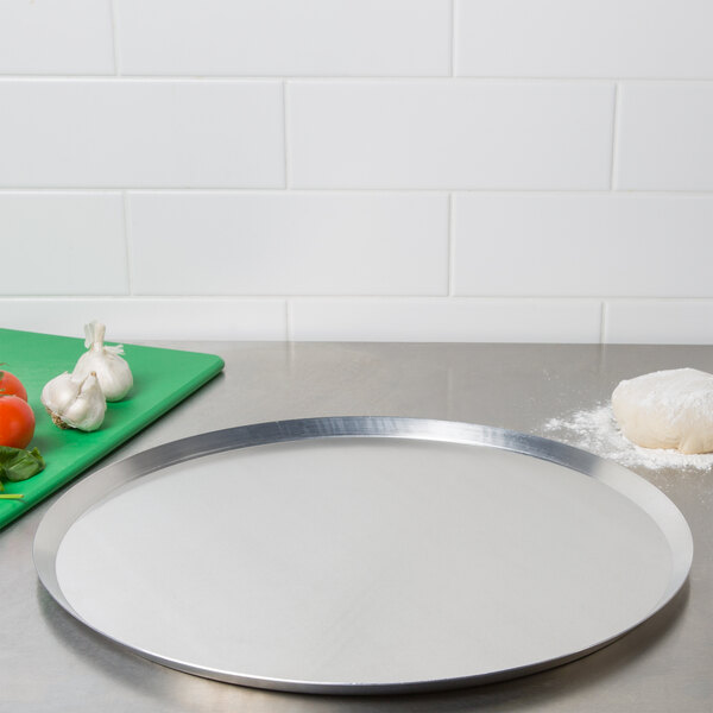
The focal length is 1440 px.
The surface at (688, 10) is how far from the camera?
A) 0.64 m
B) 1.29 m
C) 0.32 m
B
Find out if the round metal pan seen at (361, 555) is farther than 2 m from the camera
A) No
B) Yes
A
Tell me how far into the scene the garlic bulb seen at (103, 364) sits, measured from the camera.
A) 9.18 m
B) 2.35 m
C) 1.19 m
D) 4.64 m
C
